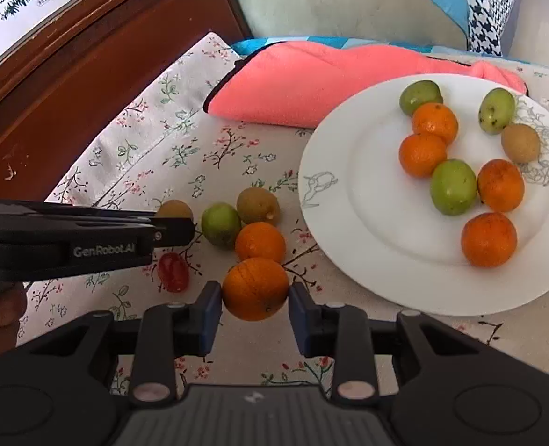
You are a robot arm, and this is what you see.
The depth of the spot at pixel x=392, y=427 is 0.049 meters.
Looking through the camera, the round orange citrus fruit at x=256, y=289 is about 0.137 meters away.
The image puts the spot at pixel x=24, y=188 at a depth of 0.310 meters.
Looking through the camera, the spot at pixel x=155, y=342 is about 0.073 meters away.
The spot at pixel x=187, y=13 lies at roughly 0.387 meters from the camera.
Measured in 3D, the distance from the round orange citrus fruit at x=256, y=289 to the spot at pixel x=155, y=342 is 0.066 meters.
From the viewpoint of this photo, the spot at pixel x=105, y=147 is 0.346 meters away.
